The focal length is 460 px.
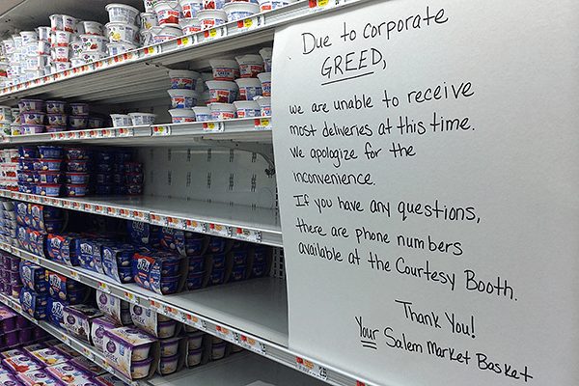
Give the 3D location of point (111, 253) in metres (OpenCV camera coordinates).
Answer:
(-0.82, 0.28, 2.09)

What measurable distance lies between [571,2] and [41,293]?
9.50 feet

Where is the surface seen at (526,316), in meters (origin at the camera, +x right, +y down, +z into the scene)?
(0.41, 0.21, 0.79)

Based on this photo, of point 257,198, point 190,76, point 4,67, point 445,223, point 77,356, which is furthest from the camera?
point 4,67

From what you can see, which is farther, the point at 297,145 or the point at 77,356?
the point at 77,356

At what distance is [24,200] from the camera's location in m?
2.72

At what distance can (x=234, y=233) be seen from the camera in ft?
4.71

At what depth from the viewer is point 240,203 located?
2.18 meters

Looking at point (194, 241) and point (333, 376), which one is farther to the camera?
point (194, 241)

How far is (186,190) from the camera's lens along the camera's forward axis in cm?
254

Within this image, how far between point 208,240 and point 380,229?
44.9 inches

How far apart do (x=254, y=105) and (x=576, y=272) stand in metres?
1.00

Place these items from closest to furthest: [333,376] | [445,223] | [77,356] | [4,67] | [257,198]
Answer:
[445,223], [333,376], [257,198], [77,356], [4,67]

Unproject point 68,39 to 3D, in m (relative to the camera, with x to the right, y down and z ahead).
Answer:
(-1.15, -0.80, 2.37)

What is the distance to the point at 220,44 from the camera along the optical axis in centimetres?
147

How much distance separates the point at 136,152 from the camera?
2922 mm

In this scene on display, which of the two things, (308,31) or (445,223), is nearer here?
(445,223)

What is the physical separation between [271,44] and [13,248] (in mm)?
2393

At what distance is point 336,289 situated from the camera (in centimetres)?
110

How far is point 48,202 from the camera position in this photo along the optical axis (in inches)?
99.2

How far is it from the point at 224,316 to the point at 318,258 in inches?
23.6

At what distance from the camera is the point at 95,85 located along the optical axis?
2.34m

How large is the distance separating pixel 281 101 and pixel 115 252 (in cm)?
128
